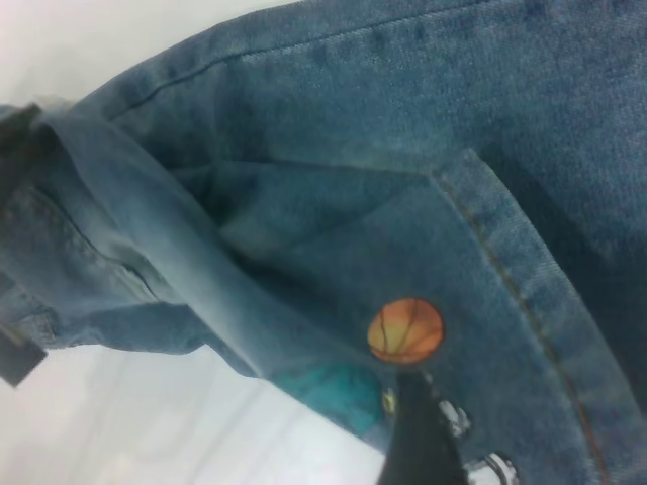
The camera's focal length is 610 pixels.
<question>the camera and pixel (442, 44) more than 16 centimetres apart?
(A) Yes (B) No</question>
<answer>A</answer>
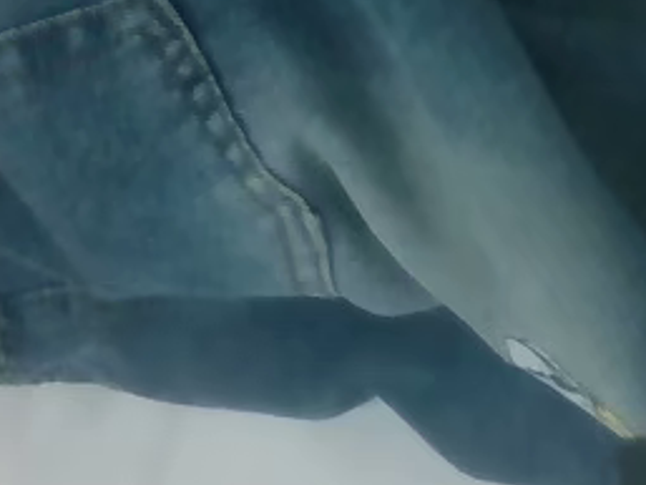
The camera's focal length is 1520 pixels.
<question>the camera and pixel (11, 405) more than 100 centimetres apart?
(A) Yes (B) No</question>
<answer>B</answer>
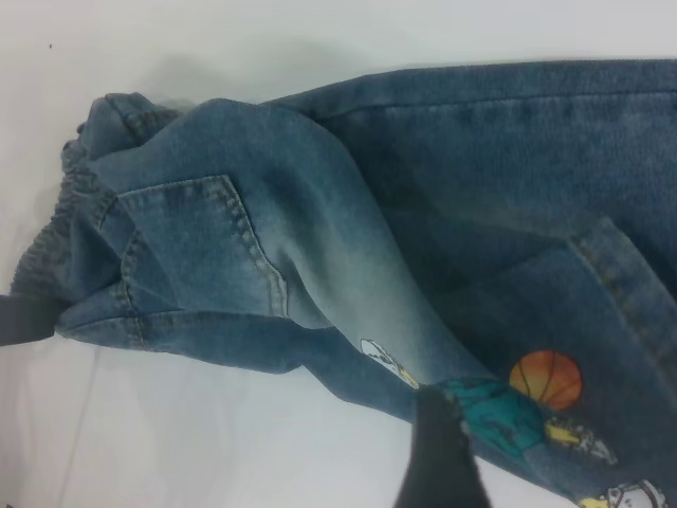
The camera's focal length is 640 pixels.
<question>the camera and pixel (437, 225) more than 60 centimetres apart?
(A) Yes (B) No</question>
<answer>B</answer>
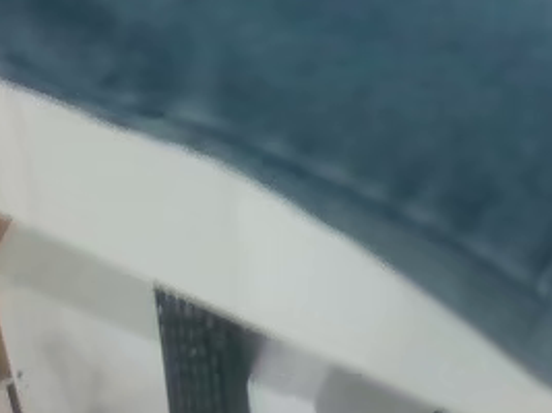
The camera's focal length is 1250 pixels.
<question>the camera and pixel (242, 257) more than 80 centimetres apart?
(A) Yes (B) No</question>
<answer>B</answer>
